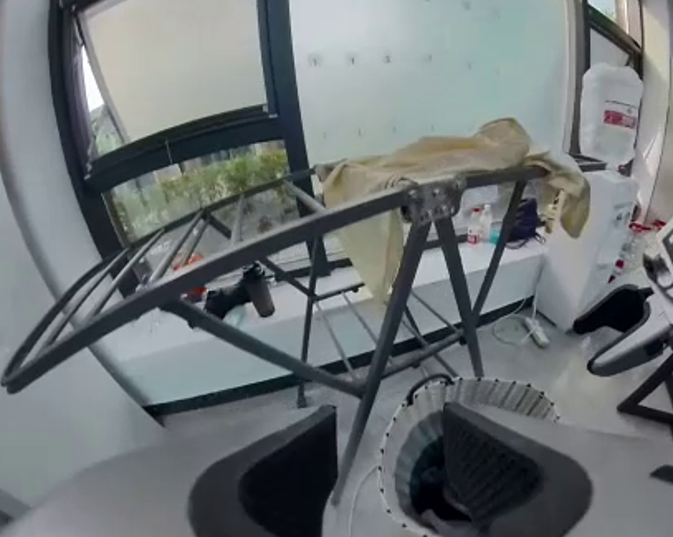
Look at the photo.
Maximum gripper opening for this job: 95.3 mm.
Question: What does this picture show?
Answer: A robot's gripper faces a dark metal drying rack with beige cloth draped over it, in a room beside large windows.

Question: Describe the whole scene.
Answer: A folding metal drying rack stands in front of windows, with beige fabric hanging over its far end. Below it is a round, light-coloured basket with dark items inside, and a white ledge behind holds bottles and other small things. A water dispenser with a large bottle stands to the right, and black gripper fingers are visible at the bottom.

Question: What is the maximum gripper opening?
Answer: 95.3 mm

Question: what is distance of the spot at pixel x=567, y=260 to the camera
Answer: 35.0 in

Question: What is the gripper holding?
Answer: Nothing

